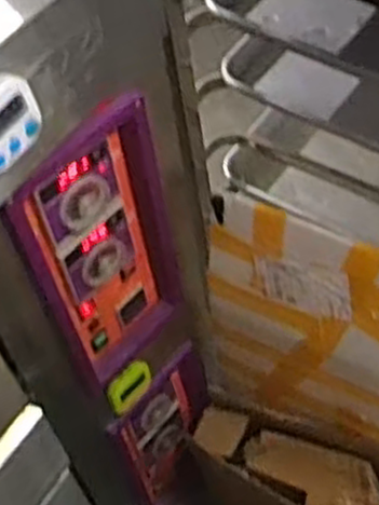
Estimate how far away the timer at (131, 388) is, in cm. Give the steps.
Edges: (110, 405), (149, 366)
Real size ≈ 7.4 cm
Apparent size = sqrt((149 - 110)^2 + (405 - 366)^2) = 55 px
Focal length ≈ 810 px
Distance from the camera = focal length * real size / apparent size = 810 * 7.4 / 55 = 109.0 cm
